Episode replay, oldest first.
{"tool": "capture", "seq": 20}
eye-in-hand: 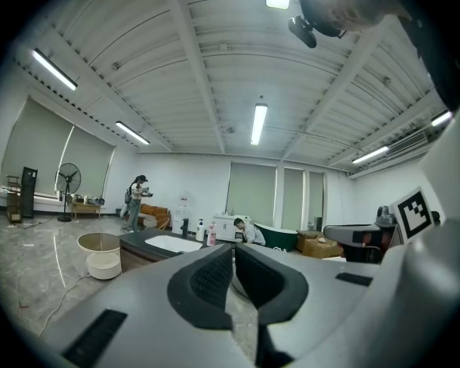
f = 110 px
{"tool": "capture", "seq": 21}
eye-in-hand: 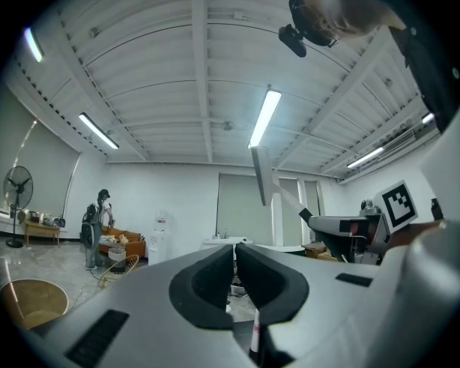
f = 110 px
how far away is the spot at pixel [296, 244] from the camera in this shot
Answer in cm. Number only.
268
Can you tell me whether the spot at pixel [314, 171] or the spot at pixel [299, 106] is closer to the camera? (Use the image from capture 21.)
spot at pixel [299, 106]
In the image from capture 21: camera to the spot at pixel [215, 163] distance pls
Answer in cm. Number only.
287
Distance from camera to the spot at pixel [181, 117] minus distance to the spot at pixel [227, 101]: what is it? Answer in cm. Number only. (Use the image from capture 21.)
27
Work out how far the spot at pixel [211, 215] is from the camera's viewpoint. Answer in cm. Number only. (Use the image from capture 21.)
269
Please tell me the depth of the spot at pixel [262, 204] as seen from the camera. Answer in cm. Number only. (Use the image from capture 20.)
341
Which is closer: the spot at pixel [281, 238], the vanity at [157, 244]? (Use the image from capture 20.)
vanity at [157, 244]
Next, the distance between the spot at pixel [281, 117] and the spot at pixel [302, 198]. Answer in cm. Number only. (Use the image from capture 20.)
262
